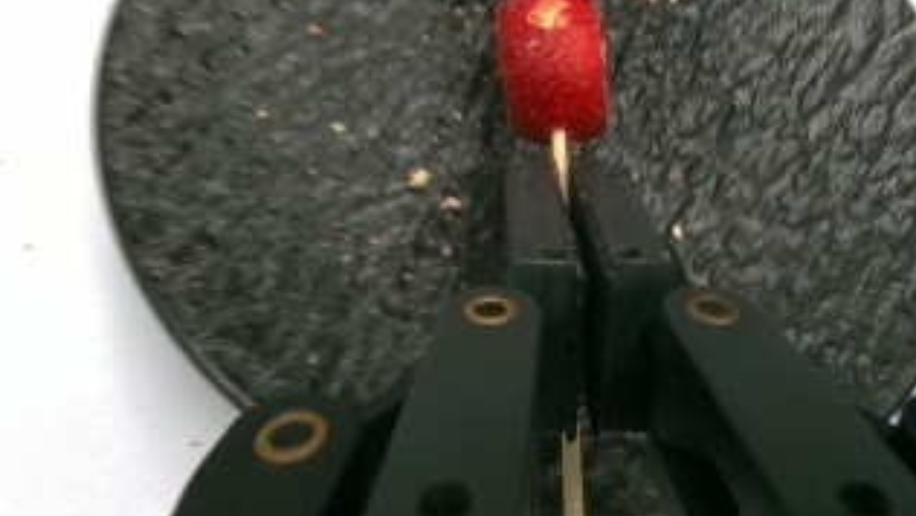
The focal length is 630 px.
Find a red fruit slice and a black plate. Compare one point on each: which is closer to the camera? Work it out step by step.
Red fruit slice: at (549, 21), depth ≈ 10.5 cm
Black plate: at (787, 134), depth ≈ 16.3 cm
Comparison: 10.5 < 16.3
Closer: red fruit slice
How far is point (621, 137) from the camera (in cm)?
16.0
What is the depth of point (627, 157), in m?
0.158
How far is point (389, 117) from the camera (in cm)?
15.2
